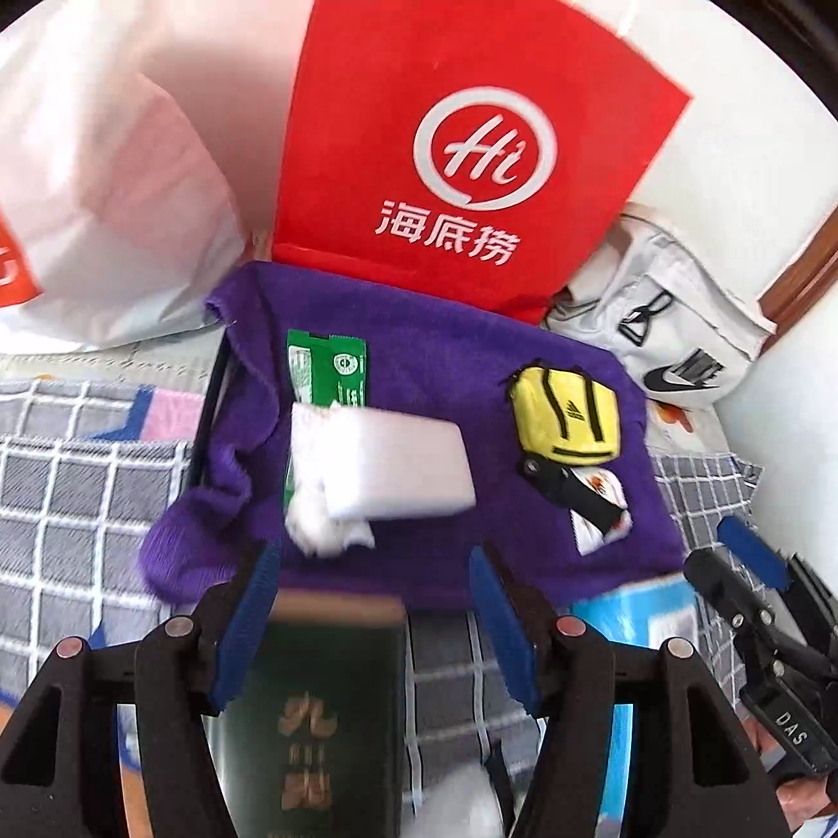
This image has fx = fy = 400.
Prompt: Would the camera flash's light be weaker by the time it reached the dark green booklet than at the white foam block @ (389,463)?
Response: no

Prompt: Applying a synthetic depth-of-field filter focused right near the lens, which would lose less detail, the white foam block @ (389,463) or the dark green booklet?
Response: the dark green booklet

